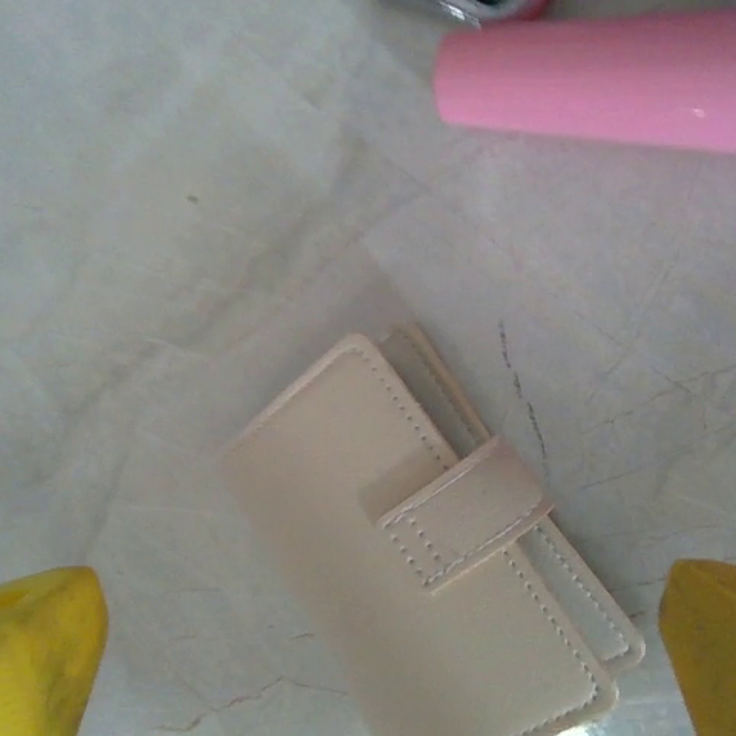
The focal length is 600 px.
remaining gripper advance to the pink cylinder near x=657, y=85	6.6 cm.
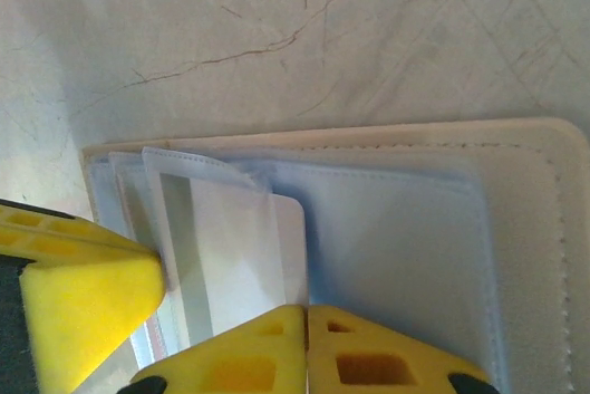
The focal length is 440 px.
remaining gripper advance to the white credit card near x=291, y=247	1.0 cm.
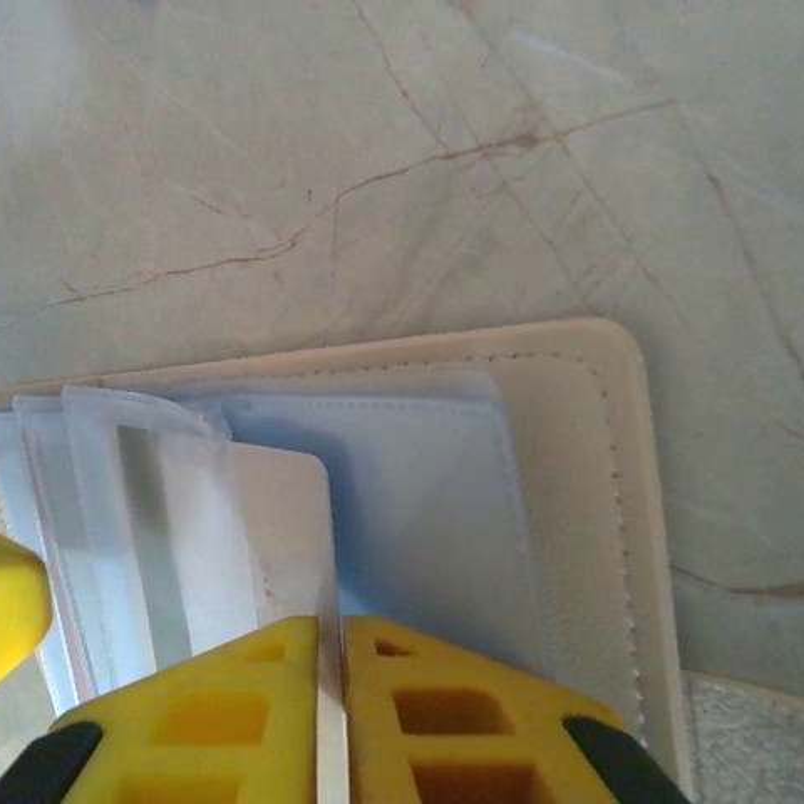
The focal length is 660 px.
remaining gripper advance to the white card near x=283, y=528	1.3 cm.
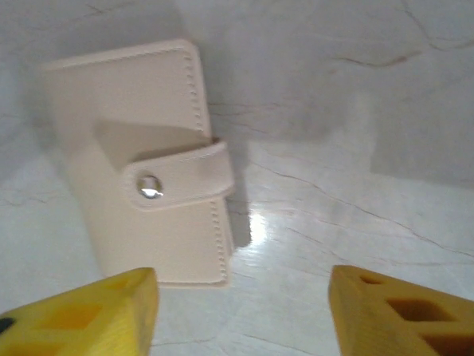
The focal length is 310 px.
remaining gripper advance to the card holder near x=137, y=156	4.9 cm.
